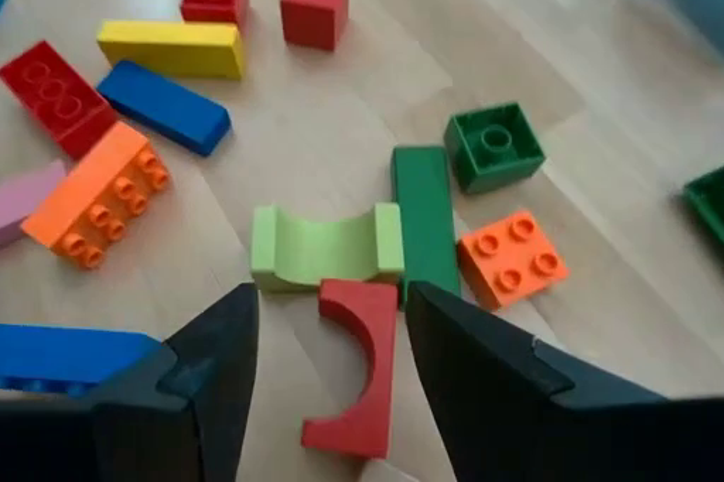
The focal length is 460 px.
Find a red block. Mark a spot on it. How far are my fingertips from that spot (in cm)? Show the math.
Where the fingertips would meet: at (340, 307), depth ≈ 10.9 cm
Red block: at (75, 115), depth ≈ 22.7 cm
Forward = object depth - fingertip depth = 22.7 - 10.9 = 11.8 cm
Right of the fingertips ≈ -12.0 cm
Down from the fingertips ≈ -7.5 cm
Distance = sqrt(forward^2 + right^2 + down^2) = sqrt(11.8^2 + (-12.0)^2 + (-7.5)^2) = 18.4 cm
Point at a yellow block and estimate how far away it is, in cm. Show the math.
Pixel: (188, 50)
Edges: (100, 47), (242, 51)
Size in pixels = sqrt((242 - 100)^2 + (51 - 47)^2) = 142 px
Real size ≈ 7.7 cm
Distance from the camera = focal length * real size / size in pixels = 460 * 7.7 / 142 = 24.9 cm
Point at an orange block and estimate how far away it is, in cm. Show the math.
Pixel: (101, 197)
Edges: (54, 251), (150, 147)
Size in pixels = sqrt((150 - 54)^2 + (251 - 147)^2) = 142 px
Real size ≈ 6.1 cm
Distance from the camera = focal length * real size / size in pixels = 460 * 6.1 / 142 = 19.8 cm
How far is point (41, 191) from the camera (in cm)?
22.1
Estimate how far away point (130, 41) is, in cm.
24.1
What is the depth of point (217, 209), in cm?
22.6
